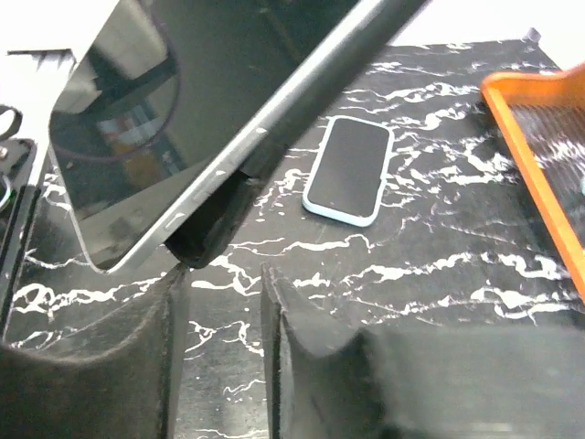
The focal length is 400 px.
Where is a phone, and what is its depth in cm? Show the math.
Position in the image: (345, 183)
Opposite edges: (316, 159), (385, 180)
Span in the image = sqrt((385 - 316)^2 + (180 - 159)^2) = 72 px
Real span ≈ 7.7 cm
Distance from the camera = focal length * real span / span in the image = 400 * 7.7 / 72 = 42.8 cm
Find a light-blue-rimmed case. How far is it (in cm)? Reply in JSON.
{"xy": [354, 219], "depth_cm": 39.5}
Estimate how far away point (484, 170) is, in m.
0.45
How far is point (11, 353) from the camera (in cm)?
4.4
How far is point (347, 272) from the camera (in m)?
0.37
